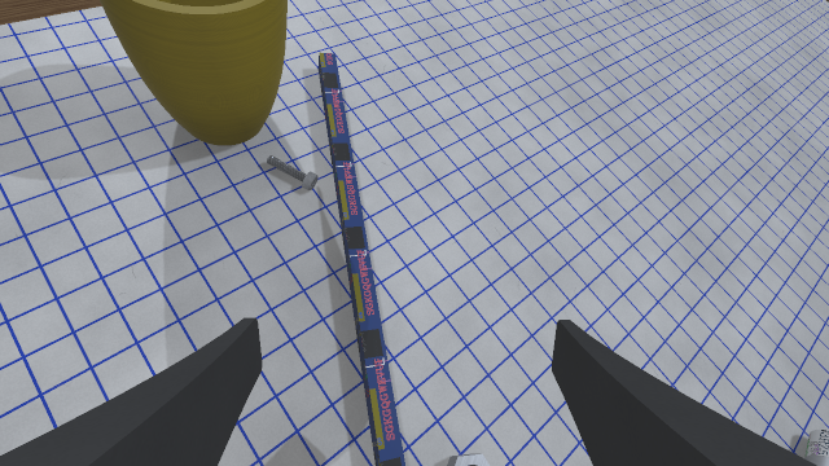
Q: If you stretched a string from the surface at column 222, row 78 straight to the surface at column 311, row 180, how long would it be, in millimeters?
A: 64 mm
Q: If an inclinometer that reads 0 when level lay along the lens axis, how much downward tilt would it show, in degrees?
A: 59°
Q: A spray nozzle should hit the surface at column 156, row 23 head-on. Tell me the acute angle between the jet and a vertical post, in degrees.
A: 90°
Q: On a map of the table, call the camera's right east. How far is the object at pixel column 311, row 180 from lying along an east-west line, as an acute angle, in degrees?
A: 25°
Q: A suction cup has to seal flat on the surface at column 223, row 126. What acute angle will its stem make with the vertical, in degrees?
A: 76°
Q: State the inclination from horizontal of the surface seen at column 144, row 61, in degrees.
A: 86°
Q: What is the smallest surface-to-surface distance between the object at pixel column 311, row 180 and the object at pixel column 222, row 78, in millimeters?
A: 15 mm
